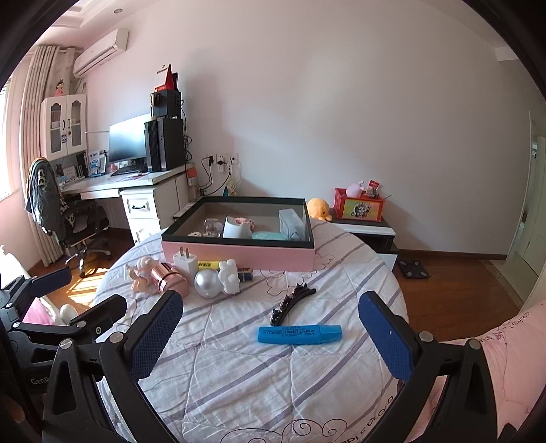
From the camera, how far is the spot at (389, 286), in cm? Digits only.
31
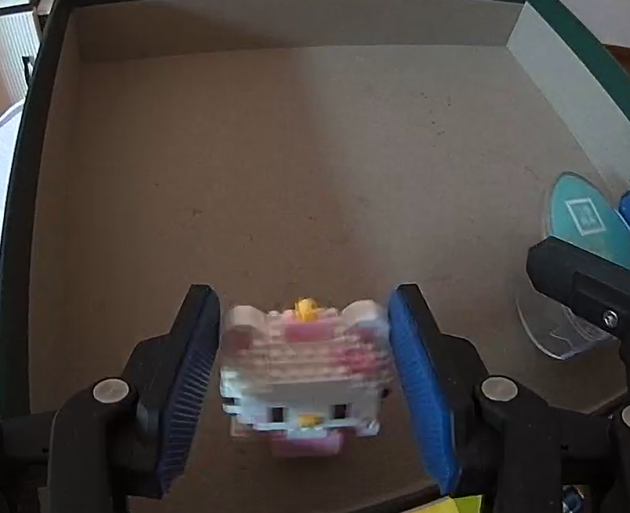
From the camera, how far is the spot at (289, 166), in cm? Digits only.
21
